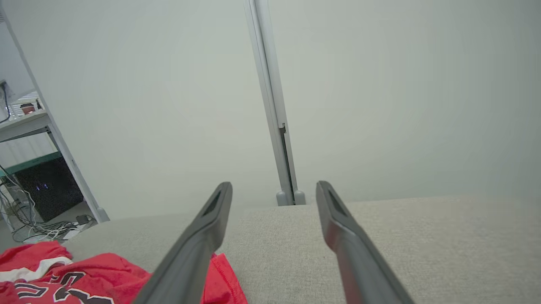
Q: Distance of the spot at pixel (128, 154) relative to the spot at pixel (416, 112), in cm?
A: 107.0 cm.
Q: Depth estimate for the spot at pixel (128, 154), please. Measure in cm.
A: 87.7 cm.
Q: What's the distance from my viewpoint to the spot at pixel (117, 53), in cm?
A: 71.7 cm.
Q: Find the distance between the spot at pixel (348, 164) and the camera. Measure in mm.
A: 703 mm.
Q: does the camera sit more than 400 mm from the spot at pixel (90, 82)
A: Yes.
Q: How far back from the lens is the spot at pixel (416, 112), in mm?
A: 601 mm.
